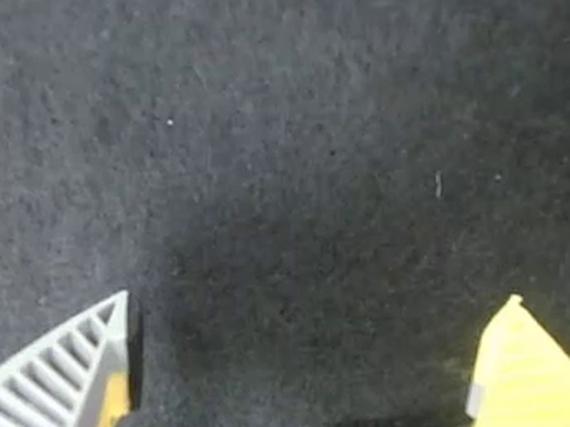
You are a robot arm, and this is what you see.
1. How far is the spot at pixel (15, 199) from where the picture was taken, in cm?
12.8 centimeters
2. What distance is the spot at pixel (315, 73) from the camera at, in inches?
5.0 inches
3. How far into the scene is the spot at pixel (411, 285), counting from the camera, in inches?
5.3 inches
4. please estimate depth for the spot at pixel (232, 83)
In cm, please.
12.7 centimeters
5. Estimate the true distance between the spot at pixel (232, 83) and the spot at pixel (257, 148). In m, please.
0.012 meters
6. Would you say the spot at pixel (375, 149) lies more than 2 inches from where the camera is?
Yep
